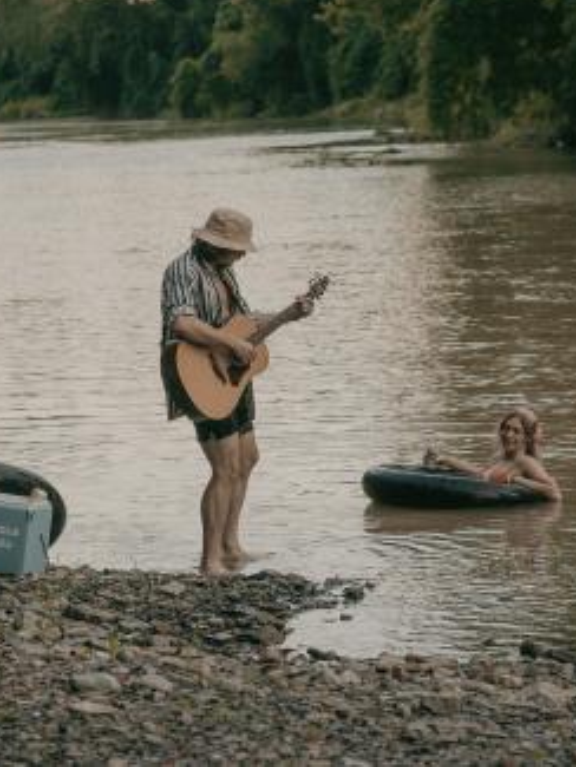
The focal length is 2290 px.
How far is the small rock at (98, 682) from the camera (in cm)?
871.1
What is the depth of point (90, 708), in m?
8.328
